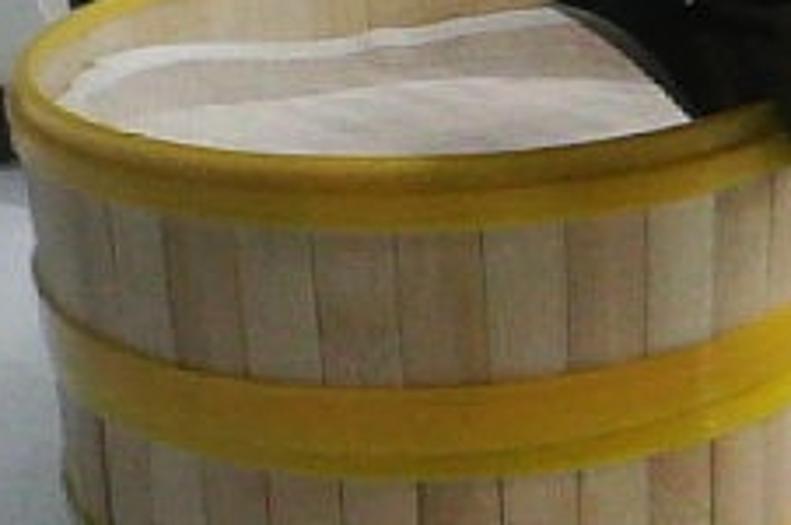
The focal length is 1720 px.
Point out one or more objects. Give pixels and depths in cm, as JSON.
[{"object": "bamboo steamer tray yellow rim", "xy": [418, 194], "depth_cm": 35.1}]
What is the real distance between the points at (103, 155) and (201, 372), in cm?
5.1
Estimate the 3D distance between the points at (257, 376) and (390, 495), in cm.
4.0
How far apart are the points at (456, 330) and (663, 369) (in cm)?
4.8
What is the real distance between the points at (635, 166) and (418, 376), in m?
0.064
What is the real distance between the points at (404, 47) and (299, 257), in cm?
20.6
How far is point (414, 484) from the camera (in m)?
0.382
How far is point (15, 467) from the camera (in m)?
0.509
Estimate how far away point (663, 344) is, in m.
0.377
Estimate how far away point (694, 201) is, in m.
0.367
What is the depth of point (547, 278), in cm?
36.1
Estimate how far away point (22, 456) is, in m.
0.517
